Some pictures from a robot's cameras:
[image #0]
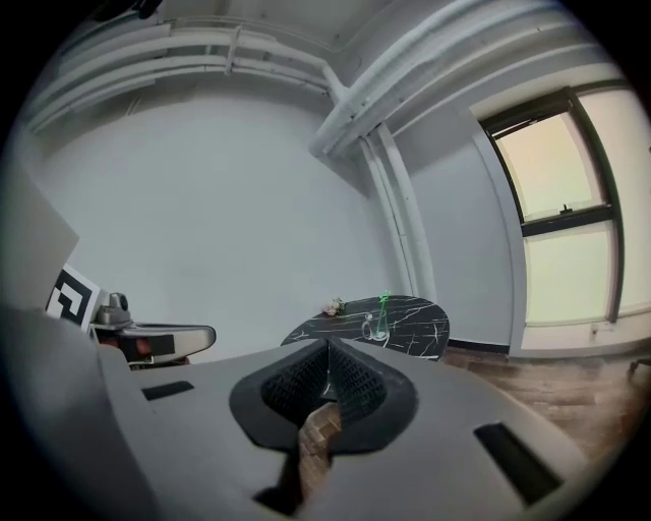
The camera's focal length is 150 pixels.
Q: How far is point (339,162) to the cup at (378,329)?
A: Approx. 1551 mm.
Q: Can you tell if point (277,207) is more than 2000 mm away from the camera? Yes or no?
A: No.
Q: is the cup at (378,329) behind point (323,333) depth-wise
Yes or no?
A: No.
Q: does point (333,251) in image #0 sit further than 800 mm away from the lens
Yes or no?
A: Yes.
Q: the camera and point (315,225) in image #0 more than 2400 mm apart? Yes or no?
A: No.
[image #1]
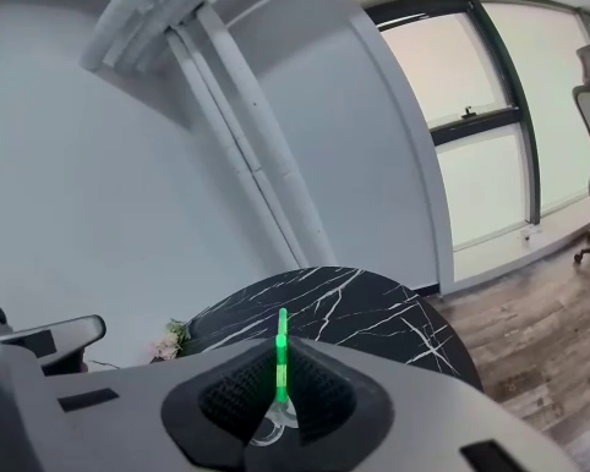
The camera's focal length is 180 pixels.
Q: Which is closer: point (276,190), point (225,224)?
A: Point (276,190).
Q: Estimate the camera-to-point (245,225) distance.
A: Approx. 1176 mm.
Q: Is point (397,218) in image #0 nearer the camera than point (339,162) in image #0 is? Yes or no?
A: Yes.
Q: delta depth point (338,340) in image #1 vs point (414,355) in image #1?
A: Approx. 95 mm.
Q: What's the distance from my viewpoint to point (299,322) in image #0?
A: Approx. 1015 mm.
